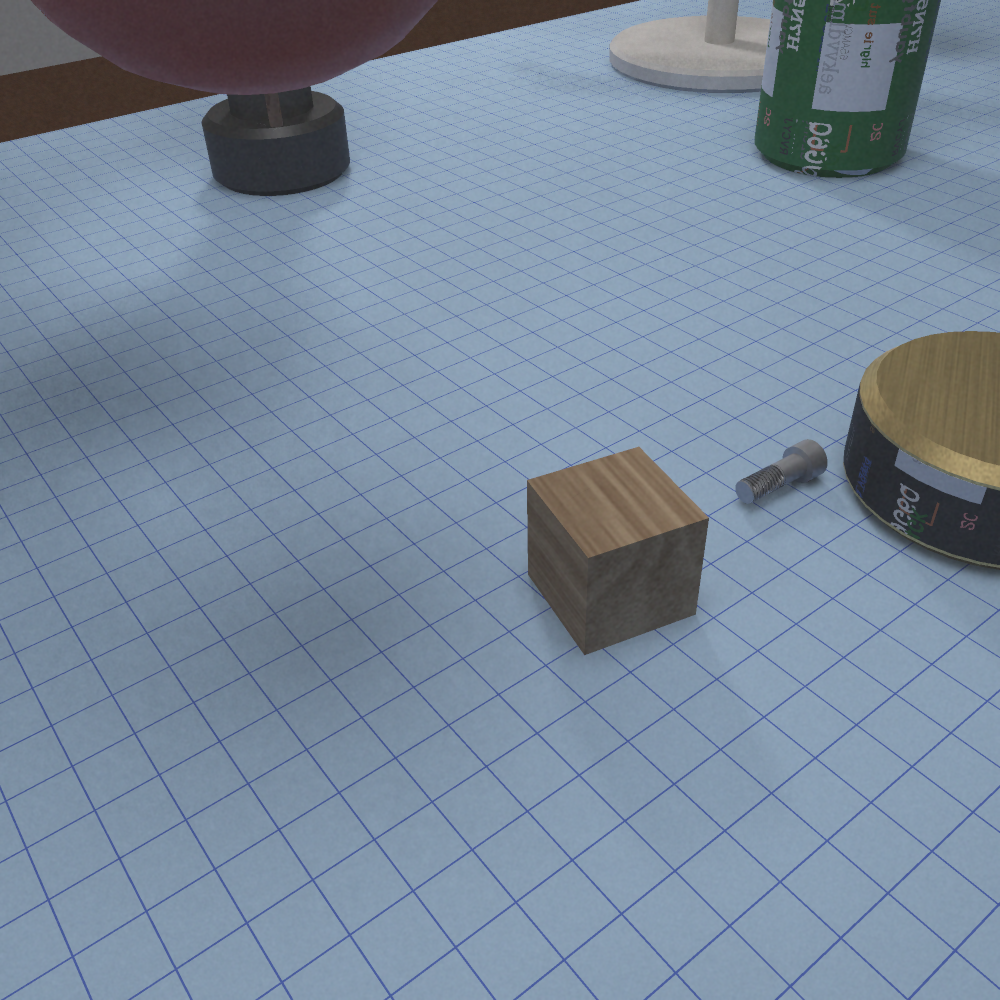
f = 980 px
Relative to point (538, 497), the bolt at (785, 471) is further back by 46 mm.
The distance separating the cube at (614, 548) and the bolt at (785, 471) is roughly 91 mm.
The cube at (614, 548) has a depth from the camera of 241 mm.
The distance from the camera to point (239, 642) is 267 mm.
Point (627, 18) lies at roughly 798 mm from the camera.
